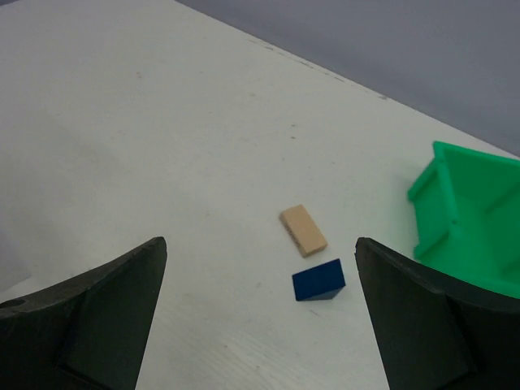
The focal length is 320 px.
1. quick one: does the tan plank near column 302, row 230 move right or left to get to the green bin near column 475, row 220?
right
2. Based on the image, is the tan plank near column 302, row 230 more than 2 cm across? Return a boolean.
true
